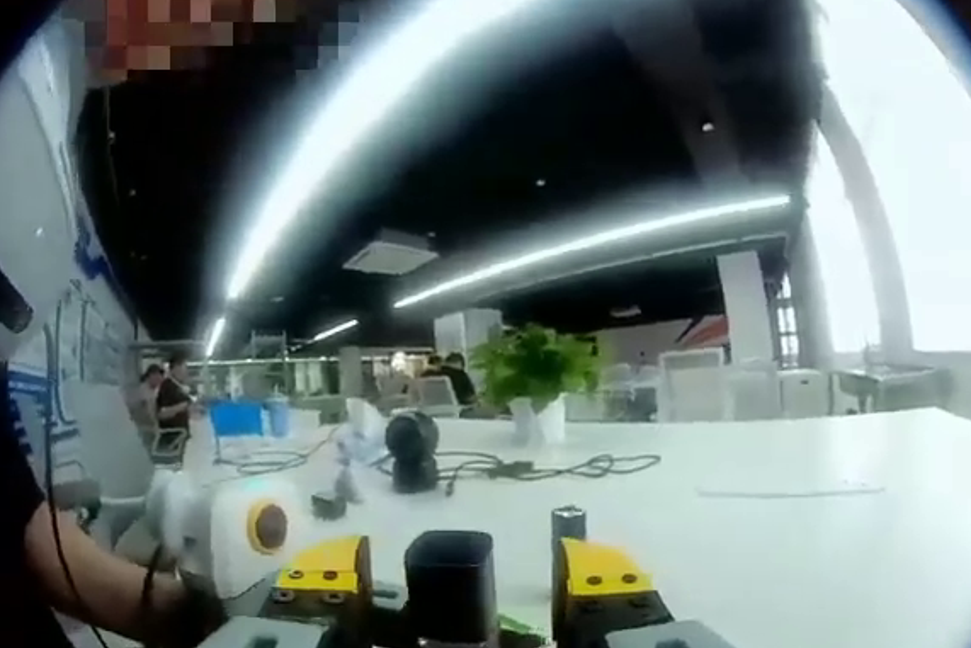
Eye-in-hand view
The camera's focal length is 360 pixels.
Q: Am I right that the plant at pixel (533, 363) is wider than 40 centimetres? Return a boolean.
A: false
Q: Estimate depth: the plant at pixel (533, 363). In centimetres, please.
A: 85.9
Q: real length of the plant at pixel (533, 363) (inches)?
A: 11.7
